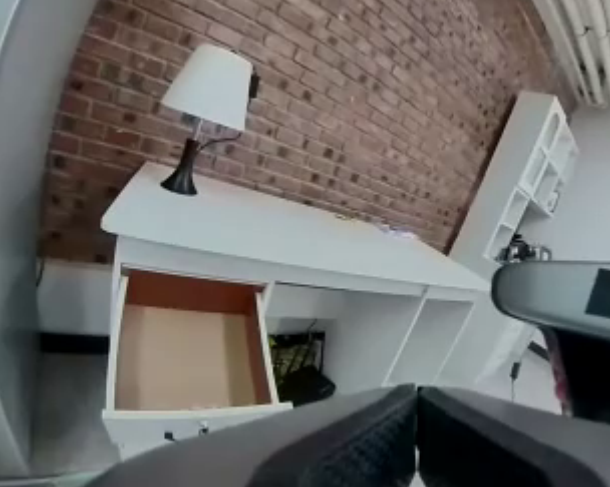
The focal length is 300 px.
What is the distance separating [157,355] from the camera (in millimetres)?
641

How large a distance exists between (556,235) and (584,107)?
4.639 feet

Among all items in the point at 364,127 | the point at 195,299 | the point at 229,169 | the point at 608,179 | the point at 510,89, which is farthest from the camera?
the point at 608,179

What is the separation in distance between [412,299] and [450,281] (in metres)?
0.146

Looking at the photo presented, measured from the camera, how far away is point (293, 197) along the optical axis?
1317mm

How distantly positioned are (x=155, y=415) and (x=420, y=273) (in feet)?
2.465

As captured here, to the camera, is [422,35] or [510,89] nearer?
[422,35]

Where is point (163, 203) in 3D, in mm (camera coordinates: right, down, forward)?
(-324, -87, 706)

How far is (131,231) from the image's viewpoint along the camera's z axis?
0.525 meters

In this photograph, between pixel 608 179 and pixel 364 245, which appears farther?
pixel 608 179

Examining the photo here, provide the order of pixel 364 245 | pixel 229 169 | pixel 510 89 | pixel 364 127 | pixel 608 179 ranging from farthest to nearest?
pixel 608 179 → pixel 510 89 → pixel 364 127 → pixel 229 169 → pixel 364 245

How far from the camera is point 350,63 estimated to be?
1.142 m

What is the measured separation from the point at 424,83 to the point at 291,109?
0.712 meters

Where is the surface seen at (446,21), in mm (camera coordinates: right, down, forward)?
(632, -1145, 1188)

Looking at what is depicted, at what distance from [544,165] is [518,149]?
293mm

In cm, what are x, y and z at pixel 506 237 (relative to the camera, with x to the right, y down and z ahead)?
(134.2, -3.2, 172.9)

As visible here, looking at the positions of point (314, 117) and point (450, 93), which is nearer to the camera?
point (314, 117)

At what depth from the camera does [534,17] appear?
1.364 meters

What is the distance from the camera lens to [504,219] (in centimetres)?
163.0

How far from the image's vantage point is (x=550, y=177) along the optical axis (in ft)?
5.754

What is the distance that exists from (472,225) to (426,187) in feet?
1.540

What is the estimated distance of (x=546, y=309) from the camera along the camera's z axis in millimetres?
92

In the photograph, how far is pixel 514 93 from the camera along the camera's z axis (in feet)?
5.276
